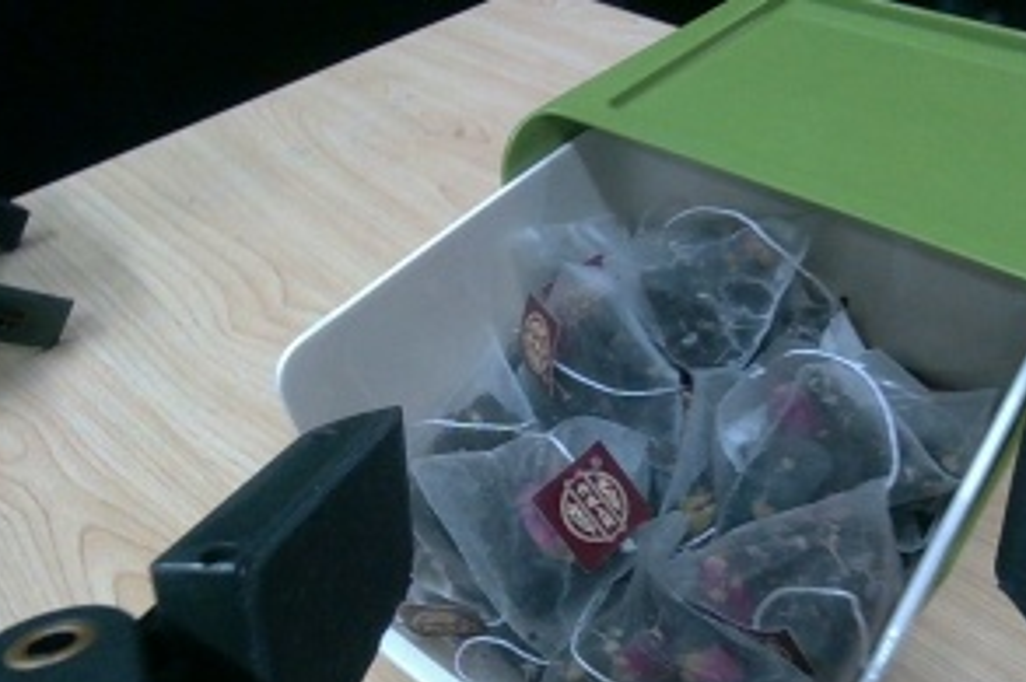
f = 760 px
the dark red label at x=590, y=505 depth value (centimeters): 16.0
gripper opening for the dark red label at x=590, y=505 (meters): 0.019
